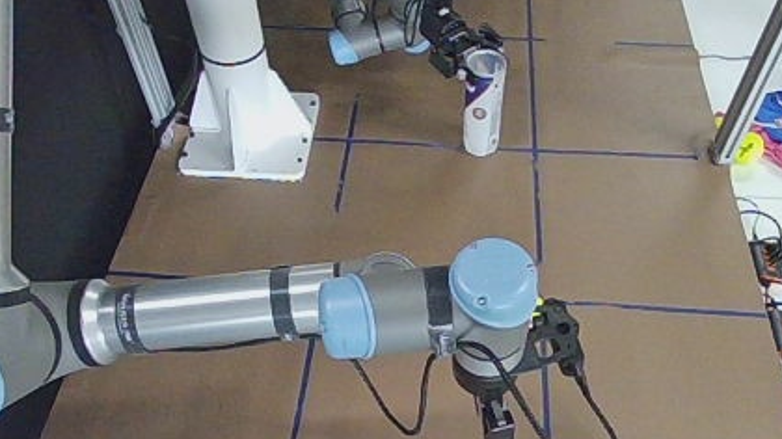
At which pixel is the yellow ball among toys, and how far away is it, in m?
(749, 149), 1.547 m
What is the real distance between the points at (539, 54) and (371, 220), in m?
0.664
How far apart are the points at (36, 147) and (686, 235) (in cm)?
117.9
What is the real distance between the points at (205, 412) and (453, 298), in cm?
65.4
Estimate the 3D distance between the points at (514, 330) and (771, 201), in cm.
117.9
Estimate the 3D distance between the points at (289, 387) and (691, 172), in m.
0.933
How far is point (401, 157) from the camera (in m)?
1.448
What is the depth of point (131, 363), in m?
1.162
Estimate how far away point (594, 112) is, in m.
1.542
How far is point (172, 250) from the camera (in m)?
1.301
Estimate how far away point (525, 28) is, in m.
1.716
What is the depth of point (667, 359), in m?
1.168
